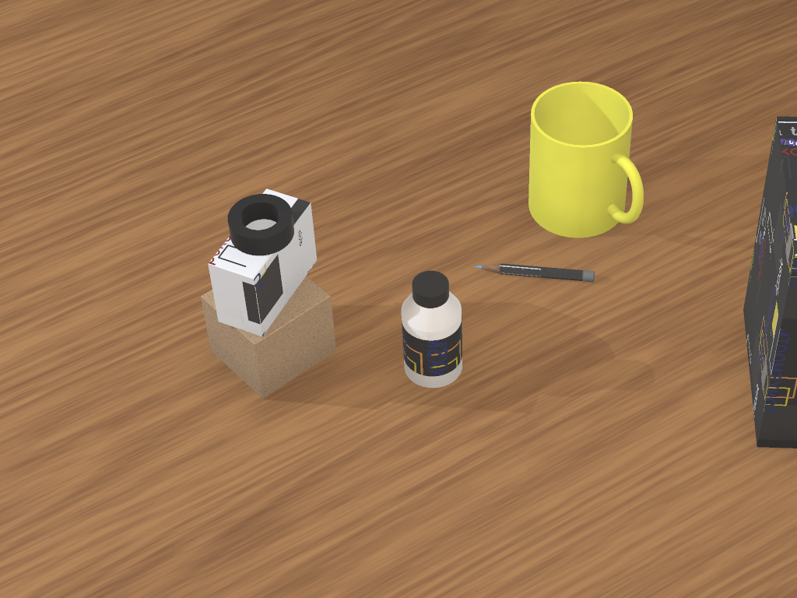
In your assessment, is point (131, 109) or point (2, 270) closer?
point (2, 270)

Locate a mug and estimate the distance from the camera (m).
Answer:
(581, 174), 1.422 m

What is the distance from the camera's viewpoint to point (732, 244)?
1.465 metres

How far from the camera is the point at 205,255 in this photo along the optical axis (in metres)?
1.483

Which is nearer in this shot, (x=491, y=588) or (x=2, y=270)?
(x=491, y=588)

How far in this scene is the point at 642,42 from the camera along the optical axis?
5.486 ft

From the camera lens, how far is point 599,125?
1487mm

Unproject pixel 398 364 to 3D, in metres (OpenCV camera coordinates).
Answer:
(0.000, 0.056, 1.383)

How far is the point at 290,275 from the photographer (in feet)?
4.364

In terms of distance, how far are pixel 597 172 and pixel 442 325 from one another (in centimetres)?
22.2

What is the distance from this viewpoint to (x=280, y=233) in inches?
50.12

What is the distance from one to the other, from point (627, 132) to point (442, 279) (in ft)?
0.775

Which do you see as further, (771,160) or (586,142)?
(586,142)

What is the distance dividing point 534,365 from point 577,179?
17.6 cm

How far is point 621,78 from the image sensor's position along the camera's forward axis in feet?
5.360

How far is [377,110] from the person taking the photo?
5.297ft

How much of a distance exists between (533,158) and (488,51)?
25.9cm

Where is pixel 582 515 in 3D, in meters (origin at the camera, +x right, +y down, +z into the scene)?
(0.145, 0.170, 1.268)
